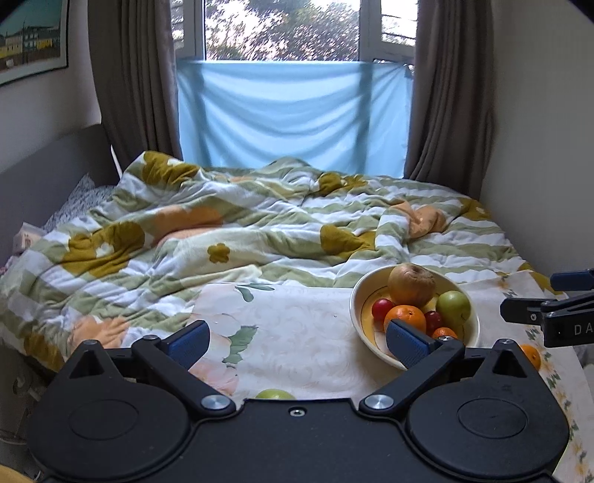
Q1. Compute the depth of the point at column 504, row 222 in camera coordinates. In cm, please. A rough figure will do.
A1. 103cm

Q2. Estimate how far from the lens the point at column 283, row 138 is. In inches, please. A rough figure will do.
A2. 55in

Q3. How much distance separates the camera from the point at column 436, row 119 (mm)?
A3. 1119mm

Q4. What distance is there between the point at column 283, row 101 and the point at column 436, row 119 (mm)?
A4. 796mm

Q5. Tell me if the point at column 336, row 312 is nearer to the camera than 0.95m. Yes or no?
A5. yes

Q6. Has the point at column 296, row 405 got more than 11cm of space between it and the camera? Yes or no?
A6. no

